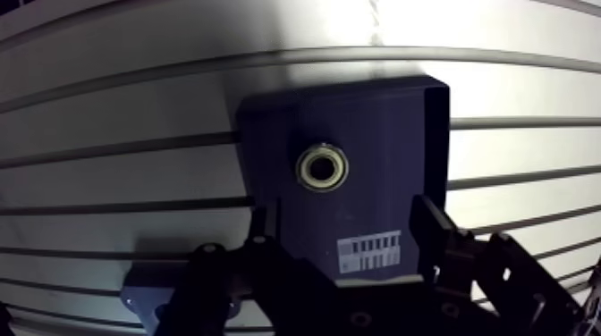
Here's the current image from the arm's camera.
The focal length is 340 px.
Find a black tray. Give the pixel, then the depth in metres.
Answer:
x=394, y=116, 0.213 meters
